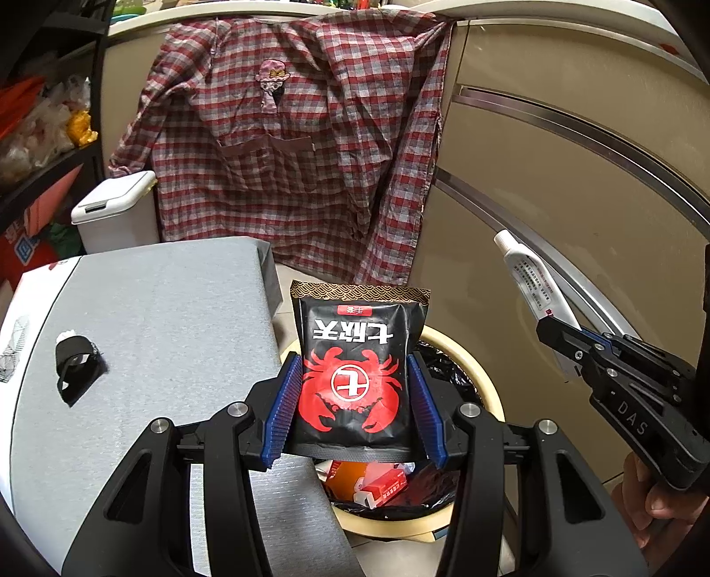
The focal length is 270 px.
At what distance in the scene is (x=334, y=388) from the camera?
10.9cm

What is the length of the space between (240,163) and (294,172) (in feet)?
0.51

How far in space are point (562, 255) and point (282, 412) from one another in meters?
0.34

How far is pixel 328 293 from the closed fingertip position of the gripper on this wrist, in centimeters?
3.5

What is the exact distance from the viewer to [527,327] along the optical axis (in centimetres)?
32.6

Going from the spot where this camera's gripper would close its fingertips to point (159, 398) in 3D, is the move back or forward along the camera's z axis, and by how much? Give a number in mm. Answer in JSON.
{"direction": "forward", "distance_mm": 60}

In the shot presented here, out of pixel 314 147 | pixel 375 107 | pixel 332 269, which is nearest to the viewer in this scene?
pixel 375 107

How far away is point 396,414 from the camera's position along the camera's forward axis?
0.10m

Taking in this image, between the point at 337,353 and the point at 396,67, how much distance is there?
0.53 m

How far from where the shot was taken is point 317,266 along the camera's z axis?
831 mm

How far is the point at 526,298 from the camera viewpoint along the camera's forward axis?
162mm

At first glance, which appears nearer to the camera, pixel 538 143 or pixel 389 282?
pixel 538 143

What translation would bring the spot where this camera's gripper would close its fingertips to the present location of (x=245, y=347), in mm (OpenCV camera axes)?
(-113, 25, 130)

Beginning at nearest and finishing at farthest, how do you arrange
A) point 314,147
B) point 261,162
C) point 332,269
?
point 314,147, point 261,162, point 332,269

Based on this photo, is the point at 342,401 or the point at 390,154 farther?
the point at 390,154

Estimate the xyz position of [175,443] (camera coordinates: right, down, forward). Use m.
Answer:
(-0.053, 0.045, 0.057)

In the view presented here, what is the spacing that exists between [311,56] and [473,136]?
16.04 inches

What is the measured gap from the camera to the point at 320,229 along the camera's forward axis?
2.539 ft

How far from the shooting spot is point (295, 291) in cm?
13.4

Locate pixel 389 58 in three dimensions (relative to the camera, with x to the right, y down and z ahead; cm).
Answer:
(6.4, -43.8, 37.9)

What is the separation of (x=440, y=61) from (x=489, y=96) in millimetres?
155

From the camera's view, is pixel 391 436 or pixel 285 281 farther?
pixel 285 281

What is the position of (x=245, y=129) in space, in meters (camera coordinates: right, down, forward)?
(-0.293, -0.423, 0.595)

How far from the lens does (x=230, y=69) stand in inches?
18.69

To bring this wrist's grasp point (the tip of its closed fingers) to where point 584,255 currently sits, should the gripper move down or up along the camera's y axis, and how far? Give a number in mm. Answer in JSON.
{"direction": "up", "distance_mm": 74}

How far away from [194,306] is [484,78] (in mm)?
543

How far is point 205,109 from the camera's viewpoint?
1.658 feet
